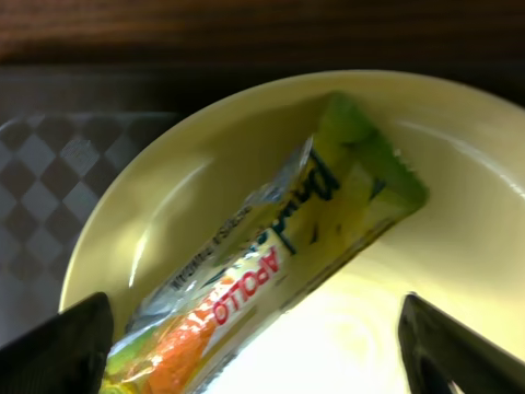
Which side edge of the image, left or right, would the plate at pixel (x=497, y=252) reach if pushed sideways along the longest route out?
Left.
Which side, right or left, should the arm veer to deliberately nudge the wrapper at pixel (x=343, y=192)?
Right.
